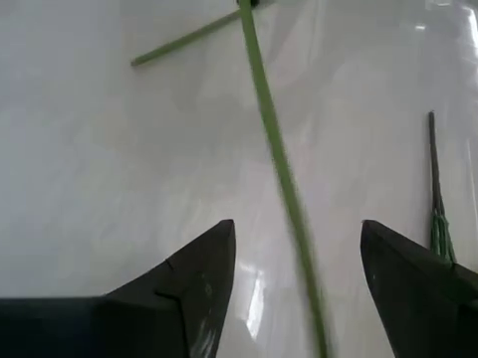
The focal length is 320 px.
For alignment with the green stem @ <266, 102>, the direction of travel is left.
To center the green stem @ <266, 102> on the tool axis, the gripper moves 1.3 centimeters left and 2.7 centimeters up.
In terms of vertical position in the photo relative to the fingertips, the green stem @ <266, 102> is further up.
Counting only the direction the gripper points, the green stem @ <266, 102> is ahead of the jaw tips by 14.3 centimeters.
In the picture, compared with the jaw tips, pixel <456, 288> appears lower.
